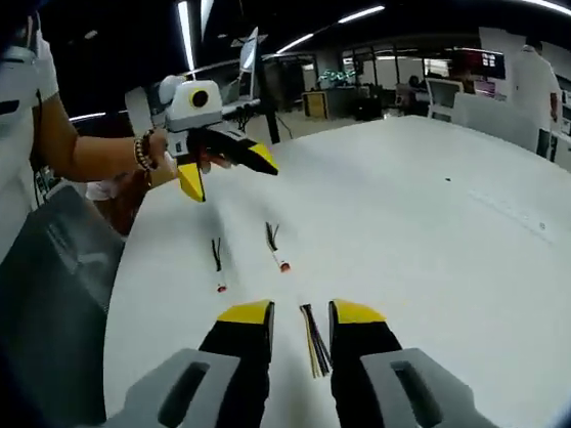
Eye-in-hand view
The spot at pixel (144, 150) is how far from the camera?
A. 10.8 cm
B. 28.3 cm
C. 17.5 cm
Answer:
B
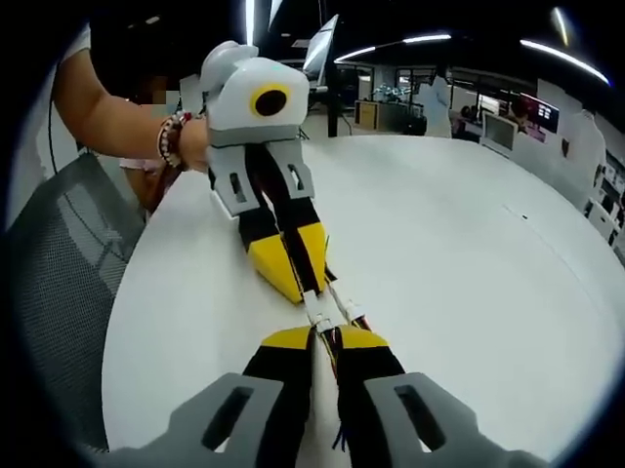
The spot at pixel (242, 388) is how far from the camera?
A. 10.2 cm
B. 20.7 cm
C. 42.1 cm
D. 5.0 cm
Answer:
D
